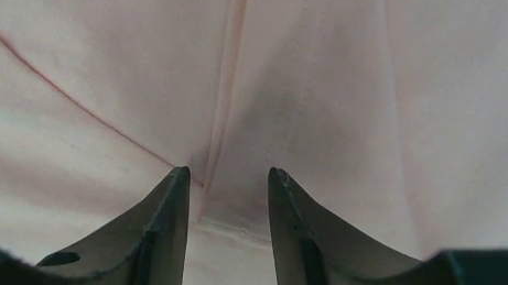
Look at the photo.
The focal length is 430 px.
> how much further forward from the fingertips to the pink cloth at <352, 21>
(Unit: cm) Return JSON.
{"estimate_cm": 4.2}
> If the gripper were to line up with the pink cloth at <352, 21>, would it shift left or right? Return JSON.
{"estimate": "right"}
